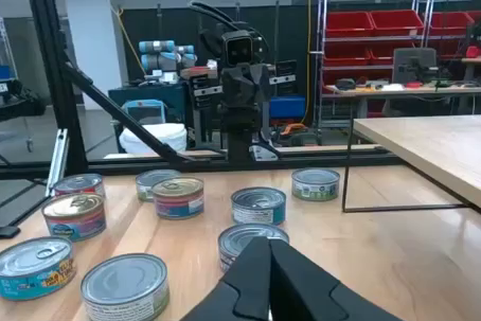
1. Which way should the camera pan to push the blue-lidded tin at pixel (31, 266) further from the centre of the view, left or right?
right
2. Turning the camera which way, right or left, would succeed in moving the gold-lidded tin at pixel (73, 212) toward the centre of the frame?
left
3. Is it true that the gold-lidded tin at pixel (73, 212) is anywhere but the left half of the image?
no
